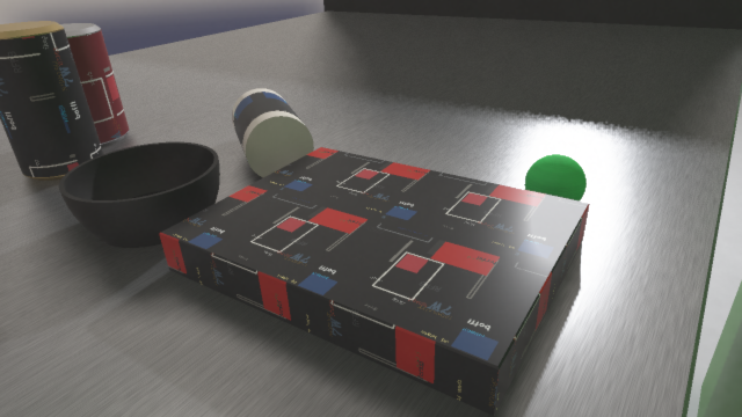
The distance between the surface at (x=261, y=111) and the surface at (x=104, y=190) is 13.0 centimetres.
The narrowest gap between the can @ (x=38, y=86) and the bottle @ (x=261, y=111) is 12.0 centimetres.
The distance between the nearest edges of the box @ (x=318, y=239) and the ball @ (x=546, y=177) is 1.2 centimetres.
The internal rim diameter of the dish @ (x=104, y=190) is 9.6 centimetres.
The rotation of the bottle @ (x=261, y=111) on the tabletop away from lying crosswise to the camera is 70°.
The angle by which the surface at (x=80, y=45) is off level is 90°.
